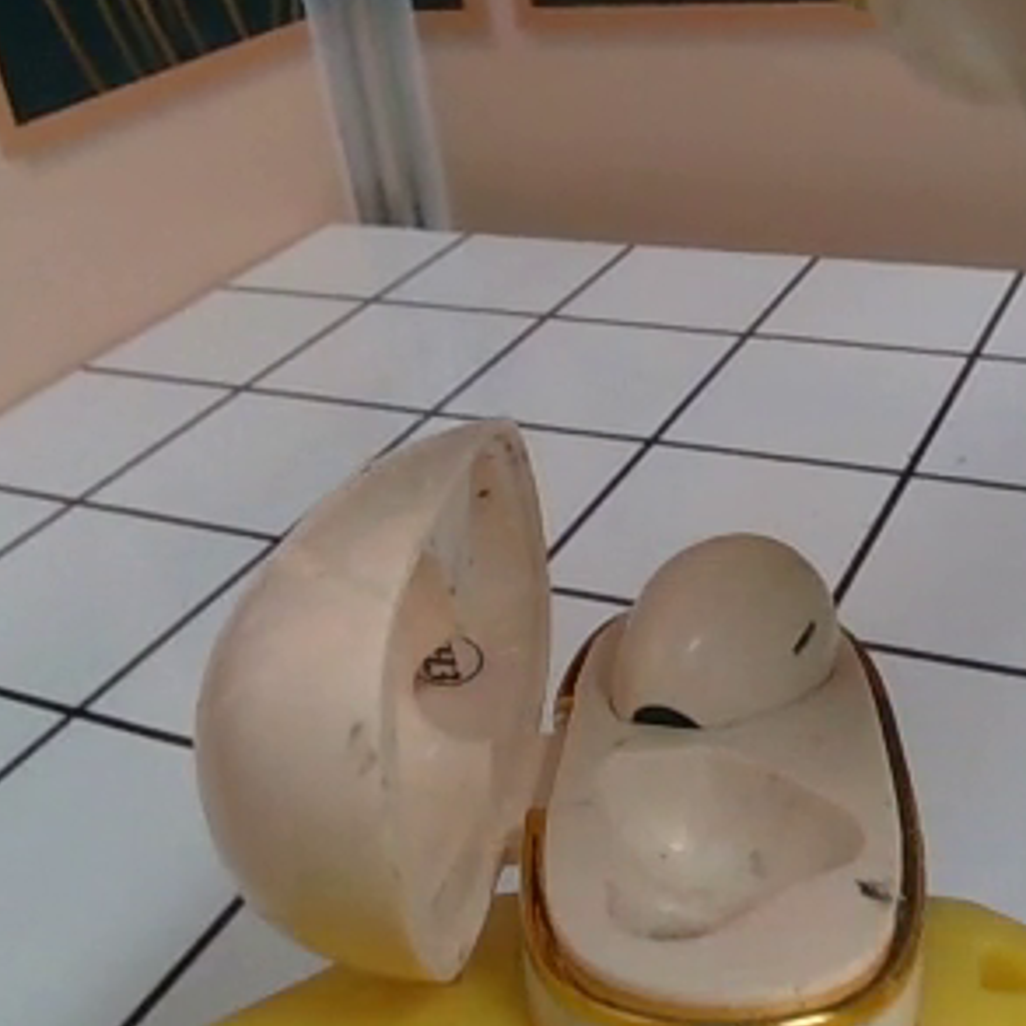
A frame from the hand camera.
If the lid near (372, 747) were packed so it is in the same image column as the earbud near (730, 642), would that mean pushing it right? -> Yes
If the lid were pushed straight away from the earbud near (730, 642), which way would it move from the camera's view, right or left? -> Left
